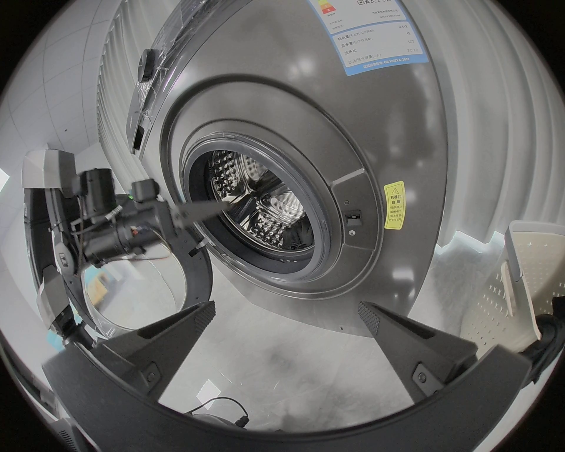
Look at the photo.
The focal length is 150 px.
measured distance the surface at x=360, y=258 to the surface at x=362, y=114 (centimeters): 17.5
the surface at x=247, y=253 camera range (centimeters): 41.2
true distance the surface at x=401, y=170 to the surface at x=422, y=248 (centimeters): 10.0
